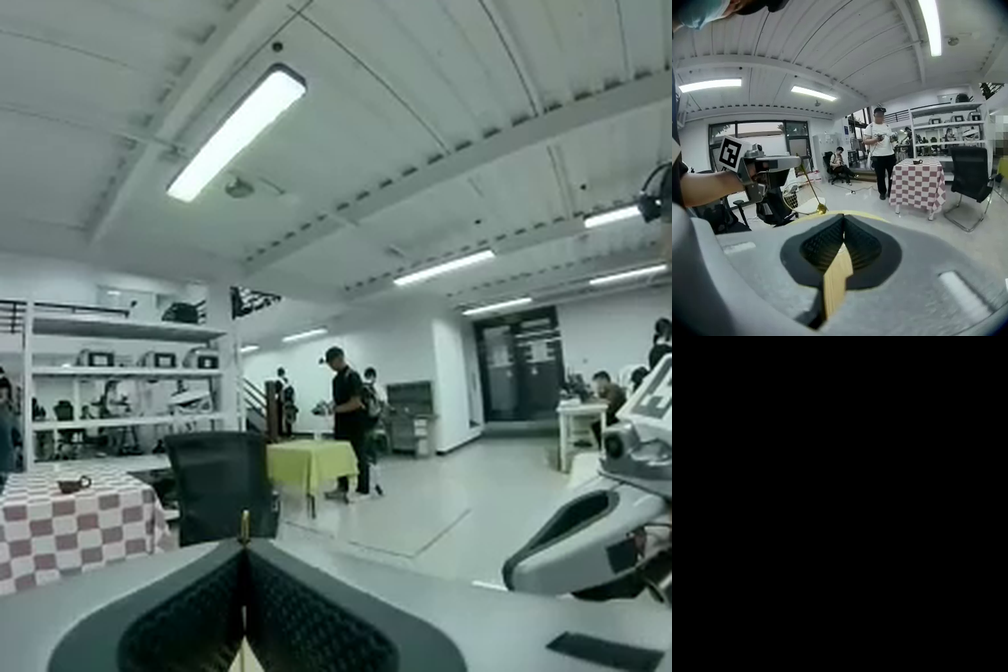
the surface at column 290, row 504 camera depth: 3.54m
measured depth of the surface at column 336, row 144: 2.62m
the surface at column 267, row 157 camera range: 2.64m
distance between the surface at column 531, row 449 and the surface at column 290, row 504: 4.51m
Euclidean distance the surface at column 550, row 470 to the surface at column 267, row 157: 4.89m
